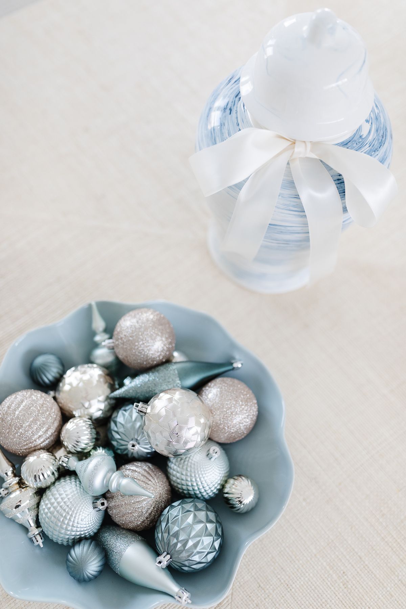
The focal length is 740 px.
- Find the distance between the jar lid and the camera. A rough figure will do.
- 24 inches.
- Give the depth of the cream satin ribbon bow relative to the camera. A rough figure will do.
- 26 inches.
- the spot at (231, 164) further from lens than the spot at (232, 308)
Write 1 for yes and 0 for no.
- 0
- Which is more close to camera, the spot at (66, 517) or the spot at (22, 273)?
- The spot at (66, 517).
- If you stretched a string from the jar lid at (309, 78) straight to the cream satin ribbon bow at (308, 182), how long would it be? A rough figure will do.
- 4 inches.
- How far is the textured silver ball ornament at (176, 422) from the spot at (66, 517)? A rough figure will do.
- 5 inches.
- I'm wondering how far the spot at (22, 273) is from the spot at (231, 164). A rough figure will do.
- 13 inches.
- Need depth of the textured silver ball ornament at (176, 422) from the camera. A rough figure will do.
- 26 inches.
